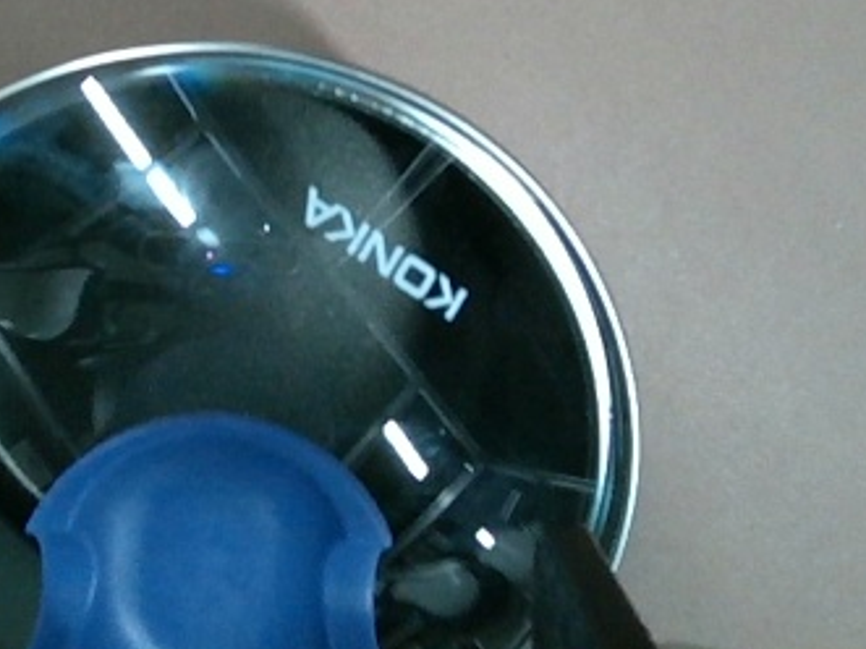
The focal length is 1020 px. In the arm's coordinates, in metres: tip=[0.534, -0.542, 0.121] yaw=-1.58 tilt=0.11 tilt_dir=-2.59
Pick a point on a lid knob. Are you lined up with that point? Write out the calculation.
Lid knob: at (207, 584)
Where the gripper would land: (237, 580)
Gap right in the image ≈ -0.004 m
Gap up in the image ≈ 0.002 m
Image right, in the arm's axes = (cos(yaw), sin(yaw)) = (cos(-1.58), sin(-1.58)) = (-0.009, -1.000)
Image up, in the arm's axes = (-sin(yaw), cos(yaw)) = (1.000, -0.009)
Move = gap right × image right + gap up × image up = -0.004 × (-0.009, -1.000) + 0.002 × (1.000, -0.009) = (0.002, 0.004) m
Target = tip + move = (0.534, -0.542) + (0.002, 0.004) = (0.536, -0.538) m
Distance to move = √(0.002² + 0.004²) = 0.004 m
Lined up (within 0.02 m)? 0.004 < 0.02, so yes
